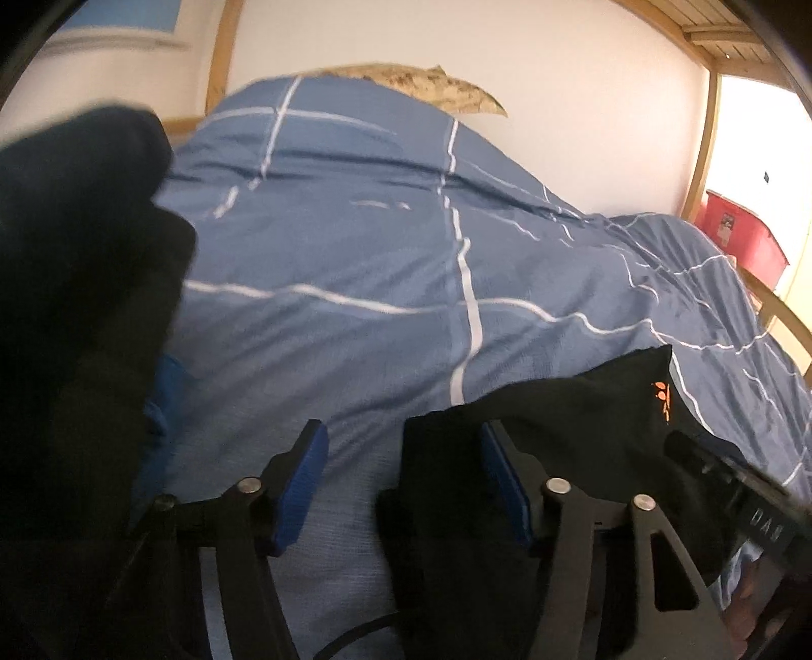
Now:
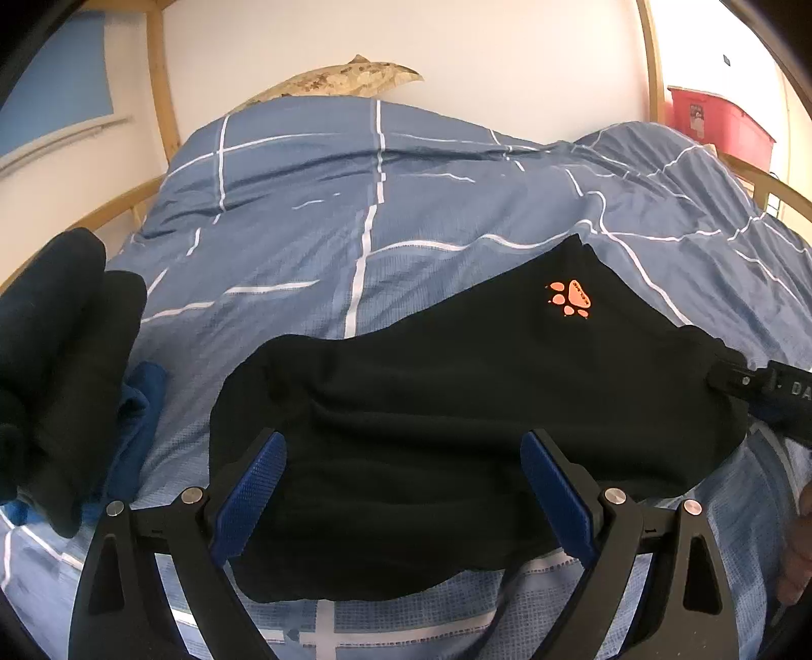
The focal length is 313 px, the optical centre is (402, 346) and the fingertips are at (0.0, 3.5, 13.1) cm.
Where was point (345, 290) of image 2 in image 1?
[463, 340]
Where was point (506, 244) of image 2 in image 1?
[588, 327]
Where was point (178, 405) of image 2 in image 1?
[214, 437]
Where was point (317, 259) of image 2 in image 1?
[411, 284]
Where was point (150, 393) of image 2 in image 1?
[166, 406]
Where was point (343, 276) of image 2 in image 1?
[453, 320]
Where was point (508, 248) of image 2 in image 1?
[589, 331]
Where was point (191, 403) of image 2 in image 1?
[239, 441]
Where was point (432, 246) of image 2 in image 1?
[535, 311]
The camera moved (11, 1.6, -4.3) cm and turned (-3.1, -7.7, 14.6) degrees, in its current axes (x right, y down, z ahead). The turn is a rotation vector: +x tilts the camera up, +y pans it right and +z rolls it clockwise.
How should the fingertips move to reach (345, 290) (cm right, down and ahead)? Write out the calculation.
In image 1: (463, 340)
Lens distortion: small
Without the rotation = (463, 340) rotated by (3.1, 7.7, -14.6) degrees = (502, 301)
Parallax in x = 502 - 345 = 157 px
Pixels from centre = 502 - 402 = 100 px
Depth = (focal length × move right - pixels from centre × move ahead) / parallax = (313 × 11 - 100 × (-4.3)) / 157 = (3443 - (-430)) / 157 = 3873 / 157 = 24.7 cm
Right of the camera ≈ -4.6 cm
Down from the camera ≈ -4.5 cm
From the fingertips = (right, down, depth) - fingertips = (-4.6, -4.5, 24.7) - (0.0, 3.5, 13.1) = (-4.6, -8.0, 11.6) cm
Would the fingertips close on that exact spot? no
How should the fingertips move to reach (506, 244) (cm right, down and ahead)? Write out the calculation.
In image 1: (588, 327)
Lens distortion: too large to triangulate
Depth by eye ≈ 29.2 cm
Right of the camera ≈ 10.5 cm
Down from the camera ≈ -10.2 cm
From the fingertips = (right, down, depth) - fingertips = (10.5, -10.2, 29.2) - (0.0, 3.5, 13.1) = (10.5, -13.7, 16.1) cm
Would the fingertips close on that exact spot? no
